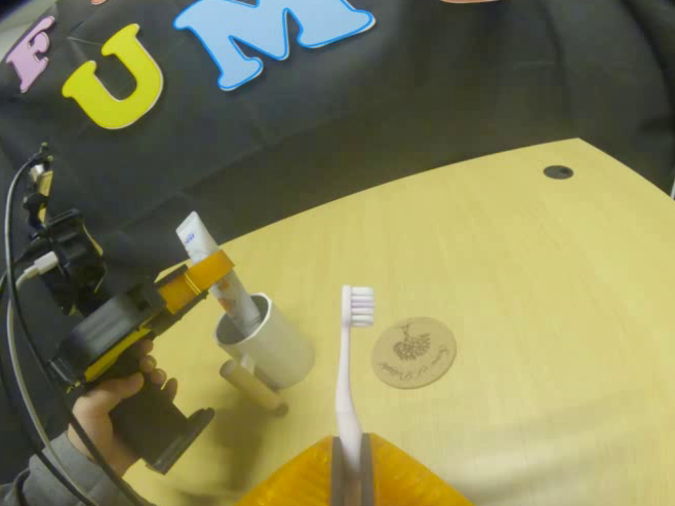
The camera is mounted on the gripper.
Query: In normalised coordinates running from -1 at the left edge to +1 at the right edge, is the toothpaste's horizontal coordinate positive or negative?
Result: negative
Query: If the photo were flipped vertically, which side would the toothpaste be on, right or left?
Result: left
